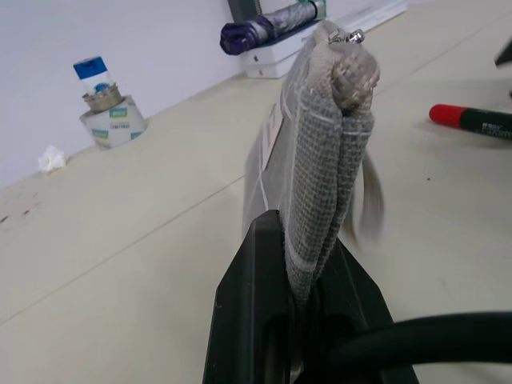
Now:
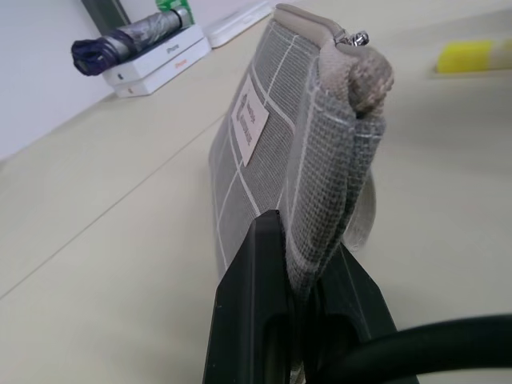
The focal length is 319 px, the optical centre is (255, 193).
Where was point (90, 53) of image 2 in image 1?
[236, 35]
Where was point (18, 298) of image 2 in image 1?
[182, 223]
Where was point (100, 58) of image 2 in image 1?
[243, 40]
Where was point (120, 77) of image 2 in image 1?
[255, 59]
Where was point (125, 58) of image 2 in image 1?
[262, 43]
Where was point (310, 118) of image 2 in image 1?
moved
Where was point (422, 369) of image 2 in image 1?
on the gripper
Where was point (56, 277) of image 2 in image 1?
[211, 214]
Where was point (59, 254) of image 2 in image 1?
[211, 198]
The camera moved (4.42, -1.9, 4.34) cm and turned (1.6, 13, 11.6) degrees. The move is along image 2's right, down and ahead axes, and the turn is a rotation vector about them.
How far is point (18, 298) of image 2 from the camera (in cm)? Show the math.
Same point in image 1: (182, 223)
Lens distortion: small
With the camera's turn undone = (182, 223) rotated by (-1.6, -13, -11.6) degrees = (110, 258)
Parallax in x = 110 - 18 = 92 px
Pixels from centre = 110 - 255 = -145 px
Depth = (focal length * move right - pixels from centre * move ahead) / parallax = (319 * 4.42 - (-145) * 4.34) / 92 = (1409.98 - (-629.3)) / 92 = 2039.28 / 92 = 22.2 cm
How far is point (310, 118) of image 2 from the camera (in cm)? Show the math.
Same point in image 1: it moved, so can't triangulate
Estimated depth ≈ 6.2 cm
